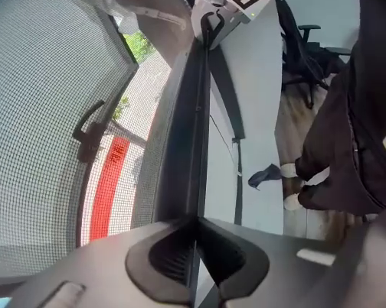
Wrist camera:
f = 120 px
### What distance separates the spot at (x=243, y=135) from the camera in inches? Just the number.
36.4

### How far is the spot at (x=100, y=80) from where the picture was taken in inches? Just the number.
11.5

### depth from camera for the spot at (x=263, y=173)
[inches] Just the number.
30.0

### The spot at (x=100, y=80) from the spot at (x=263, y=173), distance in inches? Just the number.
40.3

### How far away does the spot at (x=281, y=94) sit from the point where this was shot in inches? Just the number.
37.5

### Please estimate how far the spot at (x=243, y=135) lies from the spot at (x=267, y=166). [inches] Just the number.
12.7

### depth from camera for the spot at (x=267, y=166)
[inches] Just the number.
30.5

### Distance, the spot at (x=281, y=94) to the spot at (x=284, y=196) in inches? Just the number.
38.9

